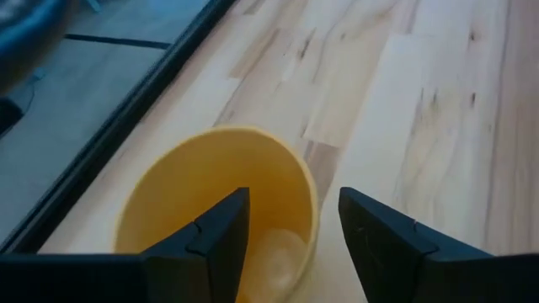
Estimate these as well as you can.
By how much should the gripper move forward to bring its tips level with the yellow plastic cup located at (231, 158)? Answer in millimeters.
17 millimeters

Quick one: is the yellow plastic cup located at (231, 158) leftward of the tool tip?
yes

